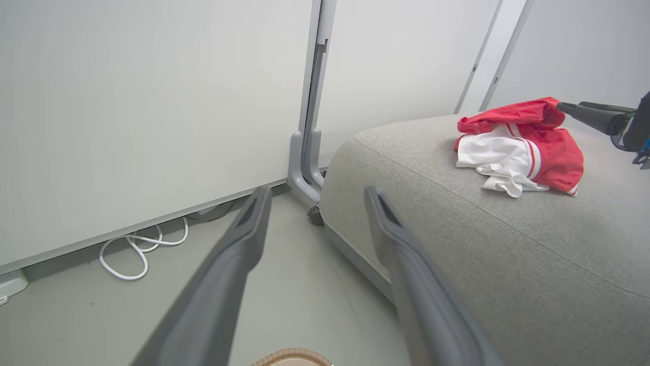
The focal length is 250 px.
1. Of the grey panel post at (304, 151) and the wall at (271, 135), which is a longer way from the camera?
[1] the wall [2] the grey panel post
2
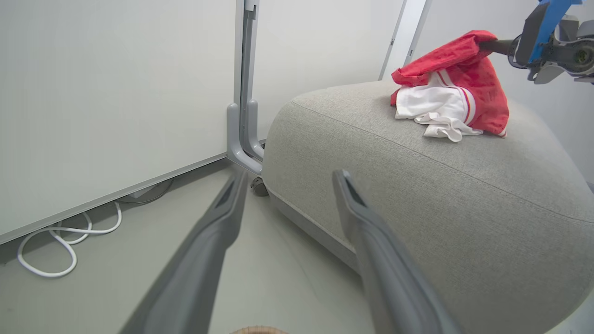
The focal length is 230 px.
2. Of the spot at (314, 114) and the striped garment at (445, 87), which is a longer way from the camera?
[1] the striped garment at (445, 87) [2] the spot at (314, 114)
2
